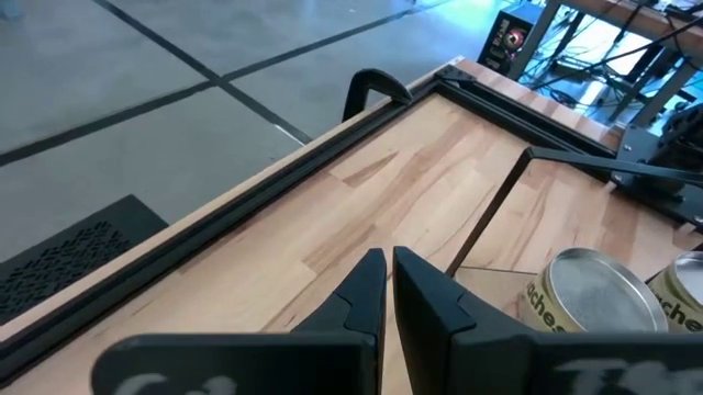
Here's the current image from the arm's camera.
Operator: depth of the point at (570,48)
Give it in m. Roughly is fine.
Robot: 2.6 metres
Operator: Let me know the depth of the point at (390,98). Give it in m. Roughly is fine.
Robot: 0.6 metres
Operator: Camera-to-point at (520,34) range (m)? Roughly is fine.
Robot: 2.2 metres
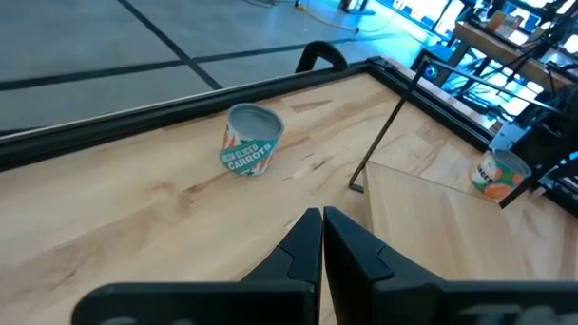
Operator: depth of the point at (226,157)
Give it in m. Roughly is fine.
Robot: 0.4 metres
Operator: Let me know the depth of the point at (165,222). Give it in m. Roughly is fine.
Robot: 0.3 metres
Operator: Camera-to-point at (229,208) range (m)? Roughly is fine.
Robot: 0.3 metres
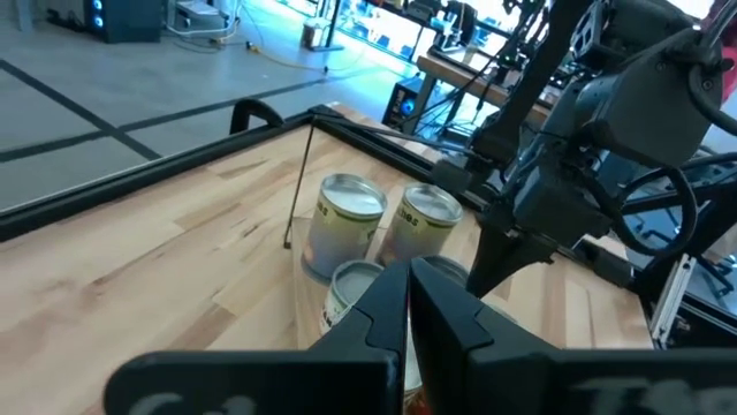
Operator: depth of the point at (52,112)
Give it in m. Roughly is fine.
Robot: 2.0 metres
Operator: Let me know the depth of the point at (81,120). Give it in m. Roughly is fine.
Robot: 2.0 metres
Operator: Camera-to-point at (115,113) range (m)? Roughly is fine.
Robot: 2.2 metres
